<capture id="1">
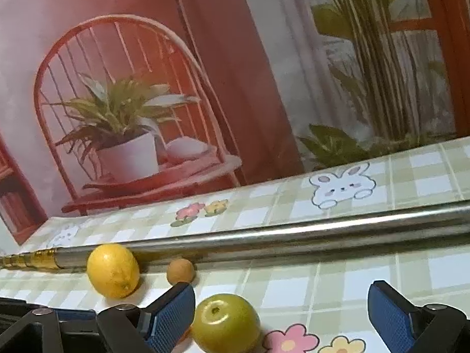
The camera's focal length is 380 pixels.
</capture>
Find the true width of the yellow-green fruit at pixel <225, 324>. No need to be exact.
5 cm, roughly.
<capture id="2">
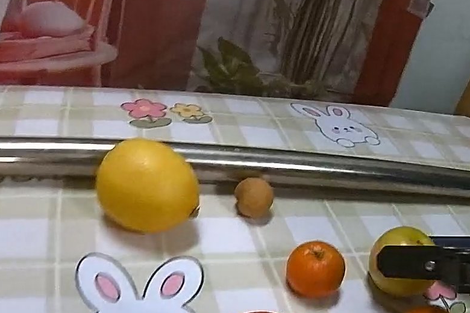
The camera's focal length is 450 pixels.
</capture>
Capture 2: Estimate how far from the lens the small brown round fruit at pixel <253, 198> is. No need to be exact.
It's about 30 cm away.
